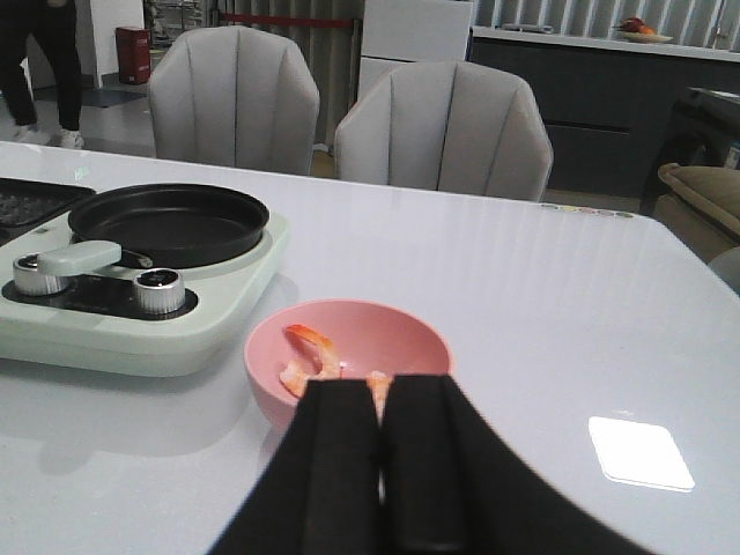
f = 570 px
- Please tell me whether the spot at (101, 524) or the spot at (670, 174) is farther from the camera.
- the spot at (670, 174)
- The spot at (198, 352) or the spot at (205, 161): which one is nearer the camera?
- the spot at (198, 352)
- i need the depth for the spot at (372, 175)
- 131 centimeters
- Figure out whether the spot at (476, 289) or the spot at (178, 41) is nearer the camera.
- the spot at (476, 289)
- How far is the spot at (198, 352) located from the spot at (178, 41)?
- 155 centimeters
